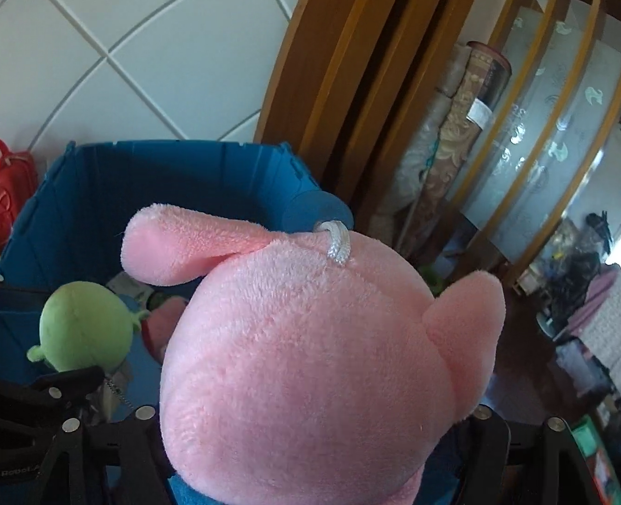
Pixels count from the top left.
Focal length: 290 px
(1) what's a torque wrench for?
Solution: It tightens a bolt or nut to a set torque so it isn't too loose or too tight.
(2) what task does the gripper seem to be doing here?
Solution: It seems to be moving a plush toy into or out of a bin.
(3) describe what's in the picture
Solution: A soft pink toy with two floppy ear-like parts fills the foreground between black gripper parts, with a blue bin holding a round green toy behind it, white tiles on the wall and wooden slats to the right.
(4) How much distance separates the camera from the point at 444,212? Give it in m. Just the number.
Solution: 1.237
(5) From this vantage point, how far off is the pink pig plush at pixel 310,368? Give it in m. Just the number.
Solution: 0.062
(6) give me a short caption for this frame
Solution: A pink plush toy held up close in front of a blue bin.
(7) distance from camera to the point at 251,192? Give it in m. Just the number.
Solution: 0.544
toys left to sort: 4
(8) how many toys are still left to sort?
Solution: There are 4 toys left to sort.
